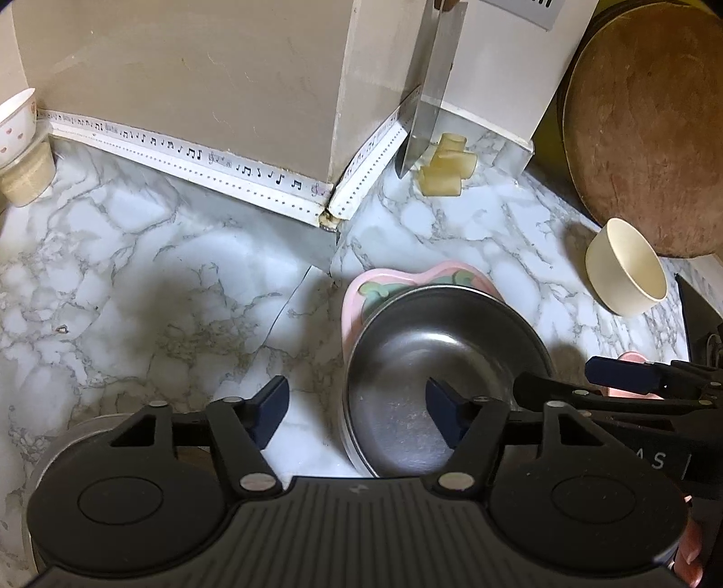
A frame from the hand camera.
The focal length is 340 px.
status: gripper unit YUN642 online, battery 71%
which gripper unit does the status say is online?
YUN642
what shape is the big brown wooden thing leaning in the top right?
It's round and flat, like a disc.
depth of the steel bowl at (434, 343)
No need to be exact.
Approx. 7 inches
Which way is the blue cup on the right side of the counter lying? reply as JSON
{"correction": "the cup on the right is cream, not blue", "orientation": "tipped over on its side, opening toward the lower right"}
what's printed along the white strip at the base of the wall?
black music notes
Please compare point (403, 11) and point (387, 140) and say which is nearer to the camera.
Point (403, 11)
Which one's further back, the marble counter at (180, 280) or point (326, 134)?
The marble counter at (180, 280)
